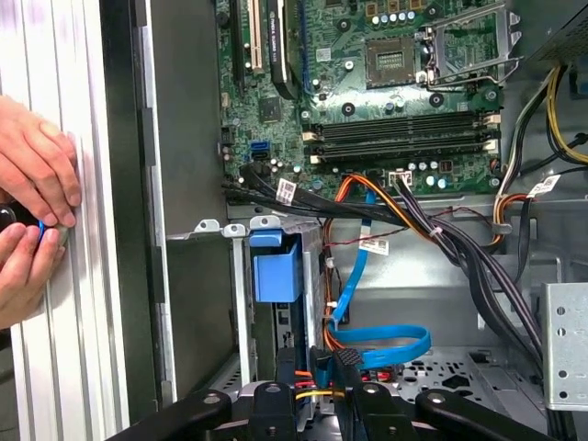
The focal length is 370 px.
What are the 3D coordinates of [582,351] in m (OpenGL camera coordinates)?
(0.136, -0.059, -0.169)

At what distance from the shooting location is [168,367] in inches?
8.08

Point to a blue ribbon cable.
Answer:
(384, 356)

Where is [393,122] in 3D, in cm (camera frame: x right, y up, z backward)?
(8.8, 8.8, -31.4)

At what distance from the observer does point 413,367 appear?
12.59 inches

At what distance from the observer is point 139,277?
199mm

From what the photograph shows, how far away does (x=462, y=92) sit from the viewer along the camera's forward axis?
308 millimetres

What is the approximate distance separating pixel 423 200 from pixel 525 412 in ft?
0.567

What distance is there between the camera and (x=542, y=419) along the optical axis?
231 millimetres

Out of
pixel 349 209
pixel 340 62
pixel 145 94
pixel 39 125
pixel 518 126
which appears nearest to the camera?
pixel 145 94

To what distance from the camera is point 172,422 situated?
0.096 meters

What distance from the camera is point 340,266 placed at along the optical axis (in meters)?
0.352

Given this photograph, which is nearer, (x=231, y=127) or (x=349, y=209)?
(x=349, y=209)

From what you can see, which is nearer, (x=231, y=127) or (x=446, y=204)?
(x=446, y=204)

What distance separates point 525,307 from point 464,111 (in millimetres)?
166

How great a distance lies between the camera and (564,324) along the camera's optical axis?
6.67 inches

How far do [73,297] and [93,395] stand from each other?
0.376ft

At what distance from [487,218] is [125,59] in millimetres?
298
